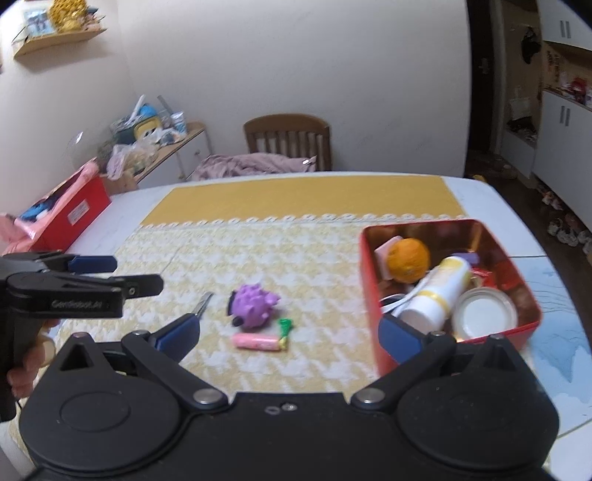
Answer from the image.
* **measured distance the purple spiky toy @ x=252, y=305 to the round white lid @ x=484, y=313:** 258 mm.
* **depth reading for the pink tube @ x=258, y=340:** 290 mm.
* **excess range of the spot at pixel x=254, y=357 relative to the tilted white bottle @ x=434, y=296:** 40 mm.
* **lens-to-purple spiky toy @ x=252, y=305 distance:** 298 mm.
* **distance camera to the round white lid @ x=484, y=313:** 238 mm.
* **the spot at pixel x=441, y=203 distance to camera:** 466 mm.
